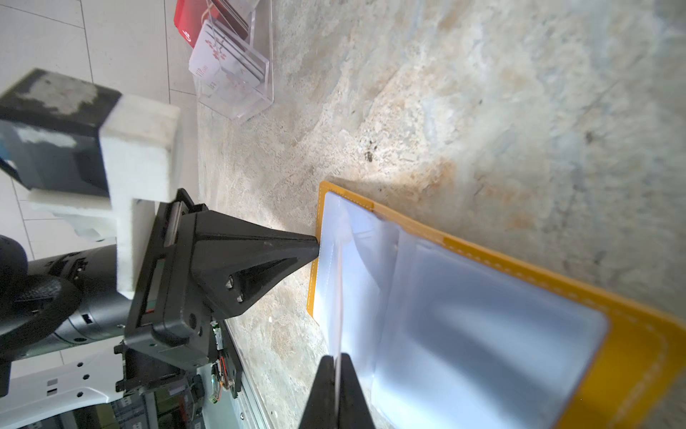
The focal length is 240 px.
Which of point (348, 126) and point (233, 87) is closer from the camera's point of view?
point (348, 126)

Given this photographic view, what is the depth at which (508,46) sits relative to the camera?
8.4 cm

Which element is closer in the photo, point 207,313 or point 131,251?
point 131,251

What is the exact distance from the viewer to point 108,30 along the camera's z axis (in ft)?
1.470

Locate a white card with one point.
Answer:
(338,297)

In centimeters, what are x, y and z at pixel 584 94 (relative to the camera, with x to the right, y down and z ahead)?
(7.5, -3.8, 7.1)

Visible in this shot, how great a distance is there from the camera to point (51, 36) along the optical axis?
41.6cm

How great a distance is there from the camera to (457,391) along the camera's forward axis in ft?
0.315

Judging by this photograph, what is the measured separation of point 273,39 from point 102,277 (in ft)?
0.718

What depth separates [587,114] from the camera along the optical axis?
71 millimetres

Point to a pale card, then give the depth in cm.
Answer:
(212,63), 23.4 cm

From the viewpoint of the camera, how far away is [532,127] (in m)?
0.081

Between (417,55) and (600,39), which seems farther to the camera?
(417,55)

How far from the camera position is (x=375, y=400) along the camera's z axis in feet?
0.438

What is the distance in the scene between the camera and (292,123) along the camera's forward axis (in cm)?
20.4

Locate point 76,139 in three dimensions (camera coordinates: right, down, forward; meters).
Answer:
(-0.080, -0.028, 0.076)

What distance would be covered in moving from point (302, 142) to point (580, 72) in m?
0.158

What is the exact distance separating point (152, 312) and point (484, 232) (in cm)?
15.4

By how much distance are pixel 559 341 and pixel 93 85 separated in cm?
17.5

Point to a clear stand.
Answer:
(260,93)
